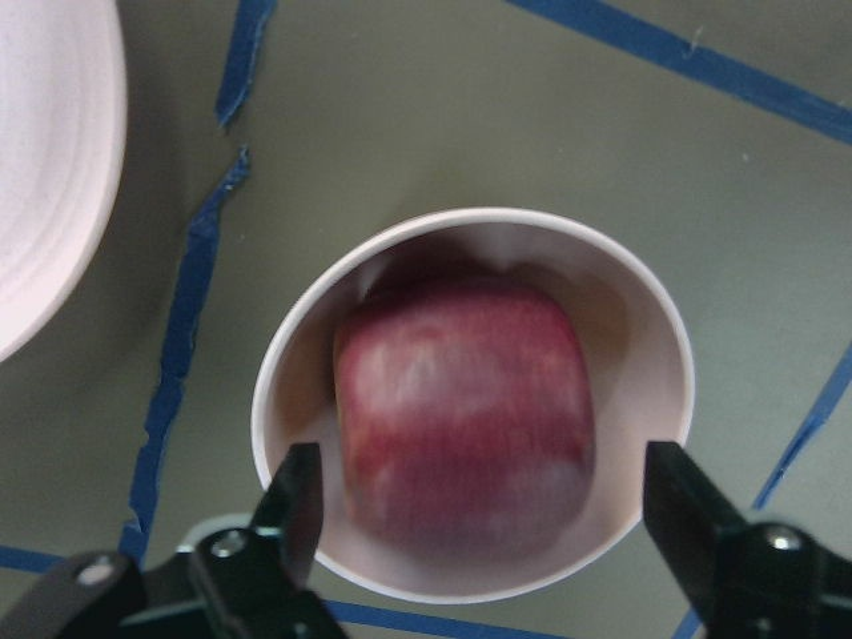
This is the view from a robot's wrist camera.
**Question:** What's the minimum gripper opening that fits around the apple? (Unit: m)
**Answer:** Width-wise, the apple comes in at 0.065m.

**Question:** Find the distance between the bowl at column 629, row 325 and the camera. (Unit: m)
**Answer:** The estimated depth of the bowl at column 629, row 325 from the camera is 0.180m.

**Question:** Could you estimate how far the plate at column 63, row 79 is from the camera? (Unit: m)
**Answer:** From the viewpoint of this photo, the plate at column 63, row 79 is 0.164m away.

